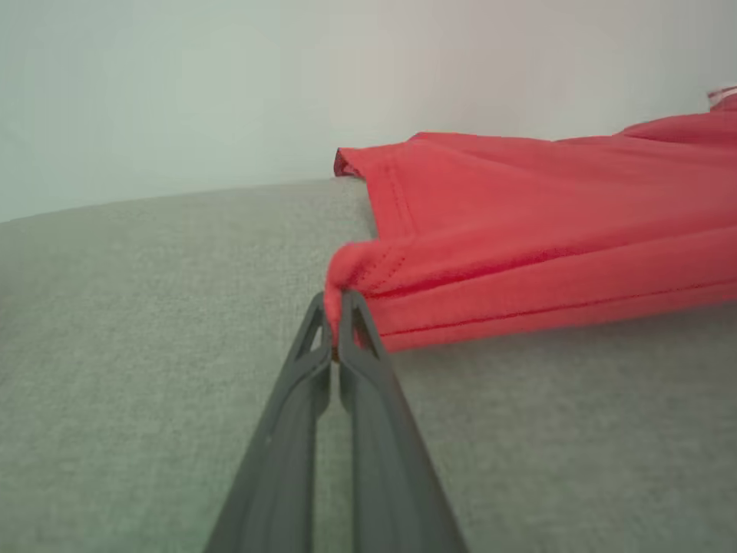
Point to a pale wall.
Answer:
[69,92]

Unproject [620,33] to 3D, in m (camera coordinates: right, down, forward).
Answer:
(0.251, -0.243, 0.389)

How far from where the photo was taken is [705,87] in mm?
432

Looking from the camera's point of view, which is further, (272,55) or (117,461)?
(272,55)

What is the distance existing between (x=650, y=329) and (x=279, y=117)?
371 millimetres

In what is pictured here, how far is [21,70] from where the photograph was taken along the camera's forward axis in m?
0.323

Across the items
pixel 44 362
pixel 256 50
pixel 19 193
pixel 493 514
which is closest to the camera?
pixel 493 514

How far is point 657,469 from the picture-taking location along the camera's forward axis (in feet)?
0.323

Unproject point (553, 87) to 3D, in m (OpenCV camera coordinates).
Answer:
(0.194, -0.199, 0.413)

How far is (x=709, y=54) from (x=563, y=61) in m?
0.164

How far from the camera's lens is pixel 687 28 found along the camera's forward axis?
0.393 meters

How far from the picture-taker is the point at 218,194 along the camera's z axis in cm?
25.7

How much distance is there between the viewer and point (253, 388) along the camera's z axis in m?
0.118

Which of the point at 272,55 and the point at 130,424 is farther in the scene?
the point at 272,55

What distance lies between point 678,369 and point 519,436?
0.197 feet

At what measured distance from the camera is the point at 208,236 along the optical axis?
0.651 feet

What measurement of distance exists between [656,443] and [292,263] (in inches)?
5.66

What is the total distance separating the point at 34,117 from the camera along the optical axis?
348 millimetres
